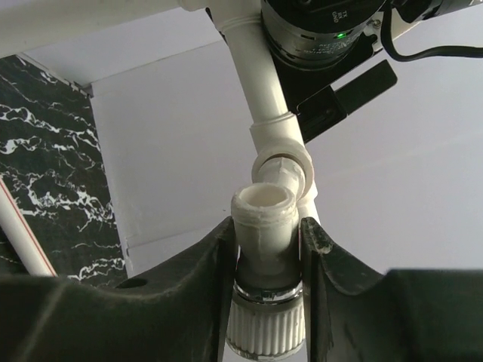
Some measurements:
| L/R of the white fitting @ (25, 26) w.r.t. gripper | Left |
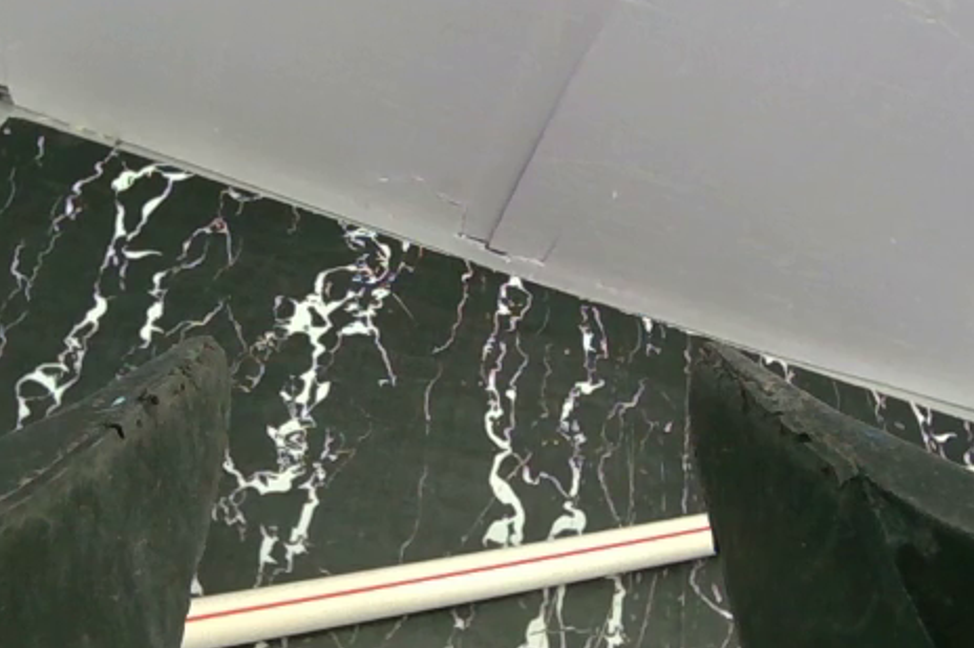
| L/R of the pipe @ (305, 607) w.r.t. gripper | Left |
